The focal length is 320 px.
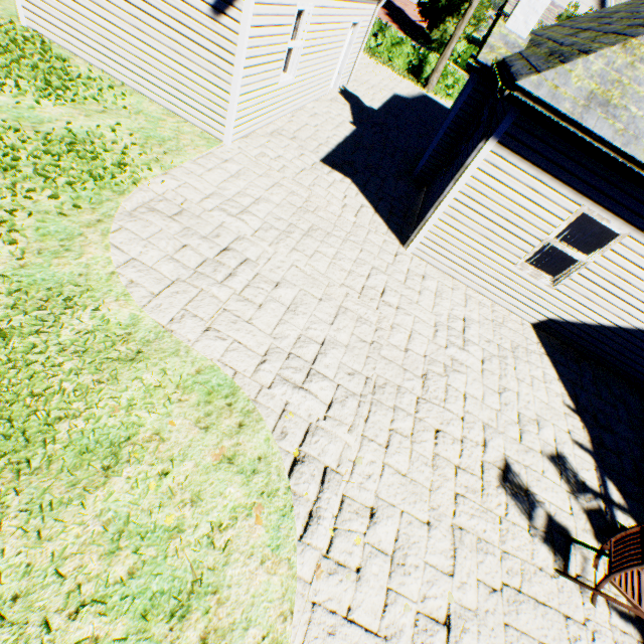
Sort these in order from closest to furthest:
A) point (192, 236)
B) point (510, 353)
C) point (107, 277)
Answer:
point (107, 277)
point (192, 236)
point (510, 353)

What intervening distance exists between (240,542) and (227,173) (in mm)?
6503

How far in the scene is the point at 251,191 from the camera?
22.0 ft

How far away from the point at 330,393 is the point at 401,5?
2086 inches

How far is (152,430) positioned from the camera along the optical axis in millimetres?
3455

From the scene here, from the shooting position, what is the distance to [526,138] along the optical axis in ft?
18.1

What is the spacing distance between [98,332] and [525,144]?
7.19 m

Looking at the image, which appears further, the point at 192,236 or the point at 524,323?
the point at 524,323

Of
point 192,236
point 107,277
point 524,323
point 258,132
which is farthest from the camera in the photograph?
point 258,132

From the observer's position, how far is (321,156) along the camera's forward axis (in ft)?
29.2

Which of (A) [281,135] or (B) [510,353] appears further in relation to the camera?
(A) [281,135]

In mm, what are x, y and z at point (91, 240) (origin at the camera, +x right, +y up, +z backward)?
(-3267, 1146, -4555)

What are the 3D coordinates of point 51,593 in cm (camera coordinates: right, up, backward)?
(-212, -213, -253)

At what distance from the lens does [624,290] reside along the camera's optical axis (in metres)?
6.57

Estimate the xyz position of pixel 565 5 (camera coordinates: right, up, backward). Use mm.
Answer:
(25895, 33723, -34312)

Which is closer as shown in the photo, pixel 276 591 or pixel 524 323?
pixel 276 591

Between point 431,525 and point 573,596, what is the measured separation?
83.6 inches

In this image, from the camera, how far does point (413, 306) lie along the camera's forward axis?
646 centimetres

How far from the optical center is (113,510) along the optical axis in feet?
9.70

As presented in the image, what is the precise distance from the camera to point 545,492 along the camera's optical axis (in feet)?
16.2

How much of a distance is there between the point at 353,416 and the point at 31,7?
10.7m

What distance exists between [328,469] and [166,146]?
22.2ft

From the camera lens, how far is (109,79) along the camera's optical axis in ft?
23.5
